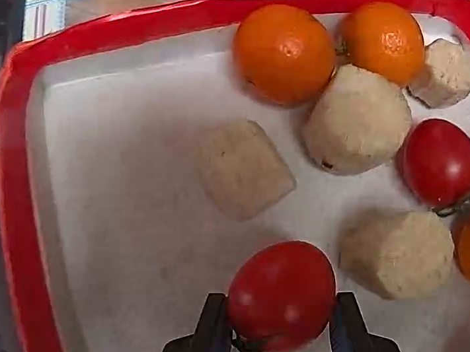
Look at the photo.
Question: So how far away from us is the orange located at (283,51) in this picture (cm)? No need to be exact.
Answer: 12 cm

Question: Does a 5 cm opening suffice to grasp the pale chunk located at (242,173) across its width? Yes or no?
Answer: Yes

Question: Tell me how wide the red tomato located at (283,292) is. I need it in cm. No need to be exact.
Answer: 3 cm

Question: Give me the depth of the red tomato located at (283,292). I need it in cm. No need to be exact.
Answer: 10 cm

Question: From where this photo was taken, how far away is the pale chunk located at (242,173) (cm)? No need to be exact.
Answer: 12 cm

